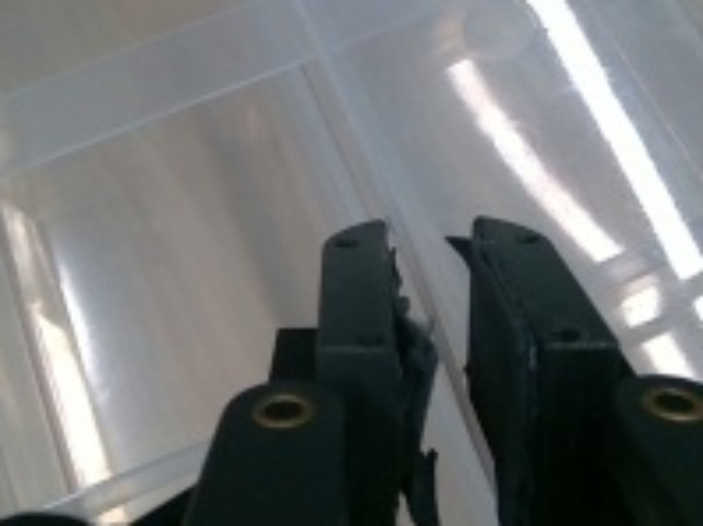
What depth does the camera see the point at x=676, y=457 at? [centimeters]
Somewhere near 6.2cm.

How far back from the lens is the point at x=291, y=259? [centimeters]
I'd estimate 30.2cm.

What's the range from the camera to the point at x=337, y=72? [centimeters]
I'd say 32.9cm.

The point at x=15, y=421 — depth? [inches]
The depth is 11.3in.

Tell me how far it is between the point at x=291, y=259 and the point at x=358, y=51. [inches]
Somewhere around 3.9in.

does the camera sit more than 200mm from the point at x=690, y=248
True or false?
True

